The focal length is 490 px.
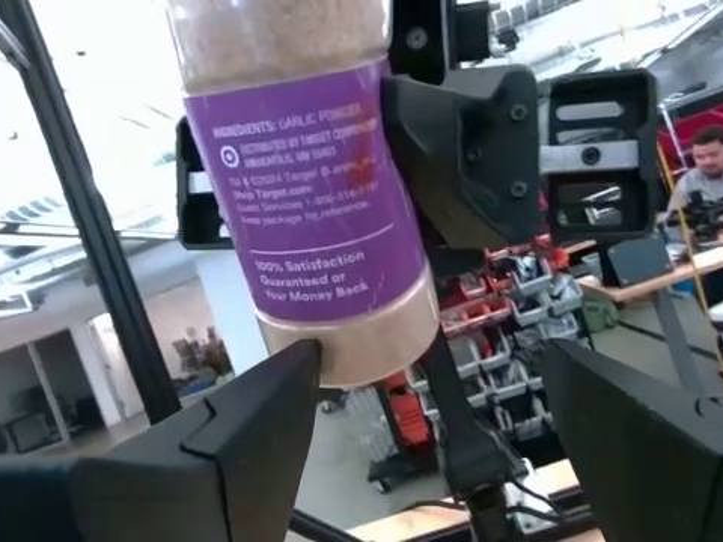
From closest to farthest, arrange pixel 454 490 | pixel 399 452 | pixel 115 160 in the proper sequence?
1. pixel 454 490
2. pixel 399 452
3. pixel 115 160

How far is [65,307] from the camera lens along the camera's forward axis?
4688mm

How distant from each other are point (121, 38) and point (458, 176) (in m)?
3.741

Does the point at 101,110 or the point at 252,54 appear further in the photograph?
the point at 101,110

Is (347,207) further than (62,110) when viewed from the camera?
No

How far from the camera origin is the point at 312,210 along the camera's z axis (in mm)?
94

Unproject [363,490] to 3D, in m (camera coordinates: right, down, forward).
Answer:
(0.017, 1.318, 2.904)

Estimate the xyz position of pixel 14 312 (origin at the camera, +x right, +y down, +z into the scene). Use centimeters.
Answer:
(-322.8, 38.6, 461.6)

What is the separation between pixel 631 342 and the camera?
11.468ft

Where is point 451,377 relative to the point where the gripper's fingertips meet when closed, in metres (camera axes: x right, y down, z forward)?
(0.099, 0.116, 0.504)

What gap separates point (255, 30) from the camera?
8.2 centimetres

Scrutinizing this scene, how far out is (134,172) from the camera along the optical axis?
173.28 inches

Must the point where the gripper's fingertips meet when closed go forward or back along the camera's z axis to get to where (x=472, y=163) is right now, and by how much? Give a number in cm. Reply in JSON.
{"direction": "forward", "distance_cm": 4.6}

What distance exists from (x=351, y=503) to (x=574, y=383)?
9.912 feet

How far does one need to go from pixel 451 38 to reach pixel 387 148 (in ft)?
0.394

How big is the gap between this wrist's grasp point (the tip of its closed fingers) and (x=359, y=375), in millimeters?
17

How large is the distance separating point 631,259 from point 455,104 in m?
2.320

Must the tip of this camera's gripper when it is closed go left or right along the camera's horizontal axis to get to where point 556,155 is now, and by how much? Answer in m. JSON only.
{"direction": "right", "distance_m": 0.051}

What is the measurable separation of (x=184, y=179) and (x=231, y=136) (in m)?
0.124

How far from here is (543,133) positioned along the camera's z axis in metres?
0.170

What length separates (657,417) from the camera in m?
0.066

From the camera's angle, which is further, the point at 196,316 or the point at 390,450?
the point at 196,316

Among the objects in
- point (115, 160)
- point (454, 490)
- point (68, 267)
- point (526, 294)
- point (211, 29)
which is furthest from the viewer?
point (68, 267)

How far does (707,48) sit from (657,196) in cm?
553.0

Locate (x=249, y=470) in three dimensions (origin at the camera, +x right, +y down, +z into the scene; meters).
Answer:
(-0.015, 0.027, 0.067)

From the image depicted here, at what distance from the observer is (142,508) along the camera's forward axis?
0.142 feet

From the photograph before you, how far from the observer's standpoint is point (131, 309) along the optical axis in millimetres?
651
